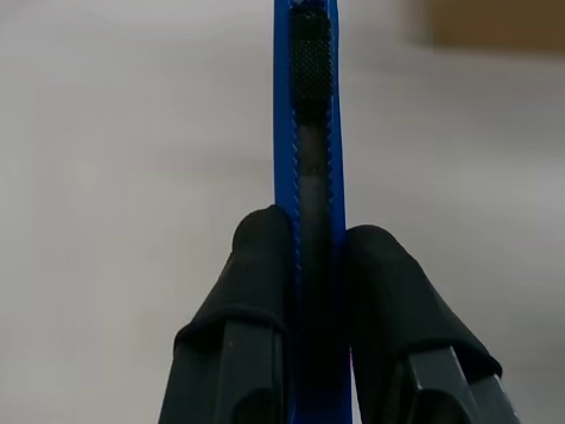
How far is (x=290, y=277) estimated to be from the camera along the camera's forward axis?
83mm

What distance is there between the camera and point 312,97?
102mm

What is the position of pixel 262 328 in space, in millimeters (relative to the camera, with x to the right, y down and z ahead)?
(-3, 16, 62)

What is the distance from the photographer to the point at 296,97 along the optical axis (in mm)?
102

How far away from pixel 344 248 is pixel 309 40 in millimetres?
49

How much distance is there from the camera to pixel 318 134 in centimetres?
10.0

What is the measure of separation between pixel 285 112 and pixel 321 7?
0.095ft

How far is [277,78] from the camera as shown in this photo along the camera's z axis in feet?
0.349

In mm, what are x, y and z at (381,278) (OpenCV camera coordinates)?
(16, 11, 73)

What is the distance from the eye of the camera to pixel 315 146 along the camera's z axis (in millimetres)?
99

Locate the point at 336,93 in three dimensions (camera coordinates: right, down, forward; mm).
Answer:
(12, -26, 104)

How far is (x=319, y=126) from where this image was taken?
0.329 ft

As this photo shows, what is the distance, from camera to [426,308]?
2.64 inches

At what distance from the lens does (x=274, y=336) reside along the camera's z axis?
62mm
